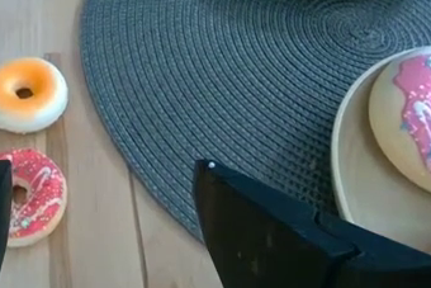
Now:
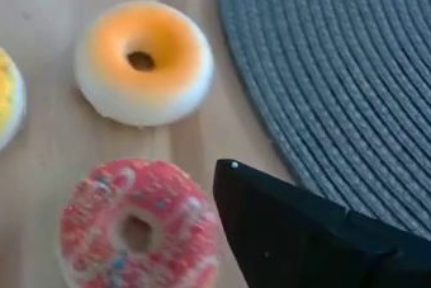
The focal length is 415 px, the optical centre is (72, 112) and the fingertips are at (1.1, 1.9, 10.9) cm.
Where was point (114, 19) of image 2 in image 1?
[4, 70]
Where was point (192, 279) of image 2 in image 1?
[42, 211]
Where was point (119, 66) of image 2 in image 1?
[9, 97]
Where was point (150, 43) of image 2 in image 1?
[28, 82]
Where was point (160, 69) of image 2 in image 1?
[34, 97]
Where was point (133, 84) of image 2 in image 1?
[18, 107]
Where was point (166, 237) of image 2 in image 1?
[31, 191]
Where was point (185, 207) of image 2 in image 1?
[41, 173]
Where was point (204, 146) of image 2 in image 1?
[67, 141]
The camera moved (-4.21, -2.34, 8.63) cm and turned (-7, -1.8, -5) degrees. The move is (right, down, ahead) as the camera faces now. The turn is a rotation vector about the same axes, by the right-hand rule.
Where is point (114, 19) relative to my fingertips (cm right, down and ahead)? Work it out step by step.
In image 1: (4, 70)
Lens distortion: small
Without the rotation = (4, 70) rotated by (7, 1.8, 5) degrees = (22, 13)
Parallax in x = 22 - 114 = -92 px
Pixels from centre = 22 - 72 = -50 px
Depth = (focal length * move right - pixels from centre * move ahead) / parallax = (415 * (-4.21) - (-50) * 8.63) / (-92) = (-1747.15 - (-431.5)) / (-92) = -1315.65 / (-92) = 14.3 cm
Right of the camera = (x - centre x) * depth / focal length = (114 - 72) * 14.3 / 415 = 1.4 cm
Down from the camera = (y - centre y) * depth / focal length = (19 - 112) * 14.3 / 415 = -3.2 cm
From the fingertips = (right, down, depth) - fingertips = (1.4, -3.2, 14.3) - (1.1, 1.9, 10.9) = (0.3, -5.1, 3.4) cm
Between the fingers? no
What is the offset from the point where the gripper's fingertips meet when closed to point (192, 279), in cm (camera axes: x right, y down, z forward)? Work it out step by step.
In image 1: (42, 211)
Lens distortion: small
Without the rotation = (42, 211) rotated by (7, 1.8, 5) degrees = (49, 156)
Parallax in x = 49 - 192 = -143 px
Pixels from centre = 49 - 72 = -23 px
Depth = (focal length * move right - pixels from centre * move ahead) / parallax = (415 * (-4.21) - (-23) * 8.63) / (-143) = (-1747.15 - (-198.49)) / (-143) = -1548.66 / (-143) = 10.8 cm
Right of the camera = (x - centre x) * depth / focal length = (192 - 72) * 10.8 / 415 = 3.1 cm
Down from the camera = (y - centre y) * depth / focal length = (279 - 112) * 10.8 / 415 = 4.3 cm
From the fingertips = (right, down, depth) - fingertips = (3.1, 4.3, 10.8) - (1.1, 1.9, 10.9) = (2.0, 2.4, -0.1) cm
Between the fingers? no
